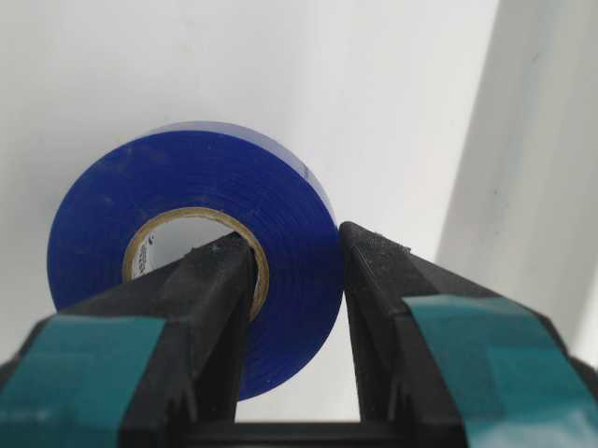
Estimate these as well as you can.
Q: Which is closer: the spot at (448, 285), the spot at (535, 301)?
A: the spot at (448, 285)
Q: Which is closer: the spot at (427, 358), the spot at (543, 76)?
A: the spot at (427, 358)
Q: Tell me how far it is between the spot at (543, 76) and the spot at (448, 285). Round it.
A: roughly 10 centimetres
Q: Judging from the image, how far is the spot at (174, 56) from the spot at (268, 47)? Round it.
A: roughly 3 centimetres
